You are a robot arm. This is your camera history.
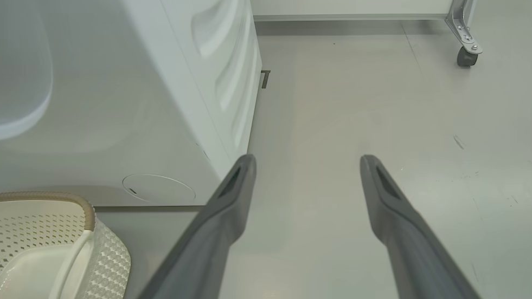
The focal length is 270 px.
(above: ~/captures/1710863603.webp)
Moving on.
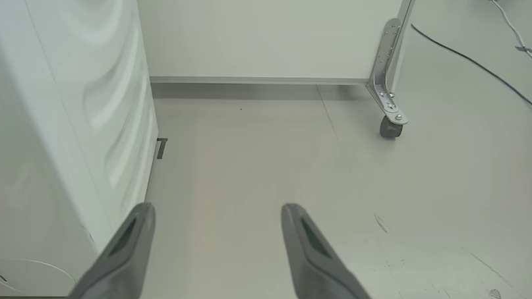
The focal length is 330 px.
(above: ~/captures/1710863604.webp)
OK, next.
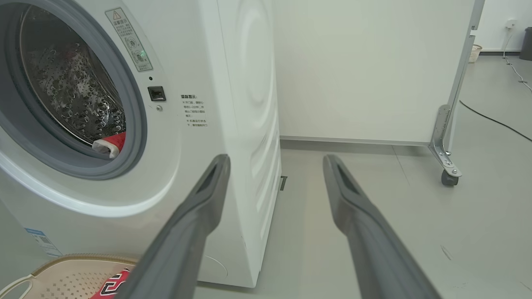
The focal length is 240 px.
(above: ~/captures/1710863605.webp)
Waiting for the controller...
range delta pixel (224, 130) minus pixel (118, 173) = -0.093 m.
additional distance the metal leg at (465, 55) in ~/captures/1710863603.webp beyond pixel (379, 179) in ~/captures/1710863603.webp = 0.566 m.
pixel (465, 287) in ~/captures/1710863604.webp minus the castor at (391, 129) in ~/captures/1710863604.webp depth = -0.303 m.
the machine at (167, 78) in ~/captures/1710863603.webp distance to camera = 0.280 m.
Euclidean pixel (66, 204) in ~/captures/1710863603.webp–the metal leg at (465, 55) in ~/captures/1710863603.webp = 0.927 m.
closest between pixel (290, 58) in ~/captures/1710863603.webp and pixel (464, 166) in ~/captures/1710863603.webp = Pixel (464, 166) in ~/captures/1710863603.webp.
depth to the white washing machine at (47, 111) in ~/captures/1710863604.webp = 0.261 m.
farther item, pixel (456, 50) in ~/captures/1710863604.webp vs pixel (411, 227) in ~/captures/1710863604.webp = Pixel (456, 50) in ~/captures/1710863604.webp.
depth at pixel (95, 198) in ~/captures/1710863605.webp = 0.468 m.
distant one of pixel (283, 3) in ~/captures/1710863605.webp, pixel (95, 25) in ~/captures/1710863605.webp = Pixel (283, 3) in ~/captures/1710863605.webp.
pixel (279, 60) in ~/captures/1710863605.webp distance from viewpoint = 0.851 m.
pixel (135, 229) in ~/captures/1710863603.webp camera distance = 0.516 m.
